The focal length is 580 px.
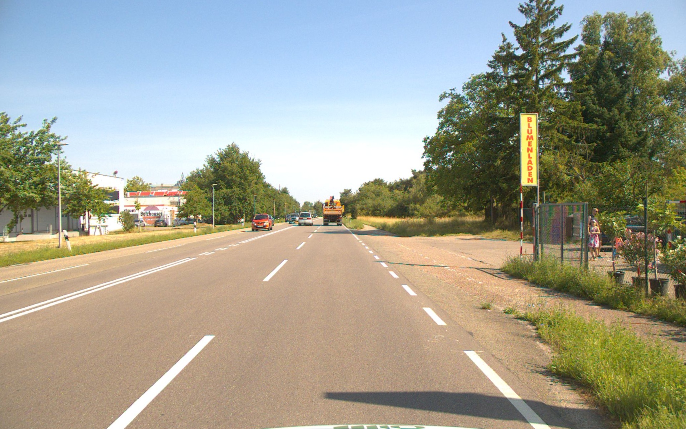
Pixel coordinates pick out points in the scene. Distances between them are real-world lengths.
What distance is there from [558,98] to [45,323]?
40.4m

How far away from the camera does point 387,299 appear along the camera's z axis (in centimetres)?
1029

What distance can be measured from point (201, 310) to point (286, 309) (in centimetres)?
131

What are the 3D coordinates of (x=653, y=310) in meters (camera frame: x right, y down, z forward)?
(4.96, 1.53, 9.39)

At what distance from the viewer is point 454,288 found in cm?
1245

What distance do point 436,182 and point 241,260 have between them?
94.7 feet

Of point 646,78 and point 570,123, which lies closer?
point 570,123

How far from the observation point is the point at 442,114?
4577 centimetres

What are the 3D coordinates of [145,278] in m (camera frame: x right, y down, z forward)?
(-4.70, 1.50, 13.39)

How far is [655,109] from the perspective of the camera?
47.2 metres

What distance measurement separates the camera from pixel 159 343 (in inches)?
267

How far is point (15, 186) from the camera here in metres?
34.0

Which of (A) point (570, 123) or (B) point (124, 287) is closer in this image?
(B) point (124, 287)

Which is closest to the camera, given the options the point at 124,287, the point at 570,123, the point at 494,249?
the point at 124,287

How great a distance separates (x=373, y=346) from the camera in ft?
21.8

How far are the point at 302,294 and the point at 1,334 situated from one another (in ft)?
16.9

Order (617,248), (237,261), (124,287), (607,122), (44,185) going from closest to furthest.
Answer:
(124,287), (617,248), (237,261), (44,185), (607,122)

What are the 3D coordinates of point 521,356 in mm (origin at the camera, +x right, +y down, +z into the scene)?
(1897, 1526, 6334)

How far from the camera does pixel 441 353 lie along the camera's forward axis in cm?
638

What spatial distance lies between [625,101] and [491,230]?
16.5 metres

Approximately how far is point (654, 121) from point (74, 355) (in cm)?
5509

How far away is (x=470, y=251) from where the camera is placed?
25.5m
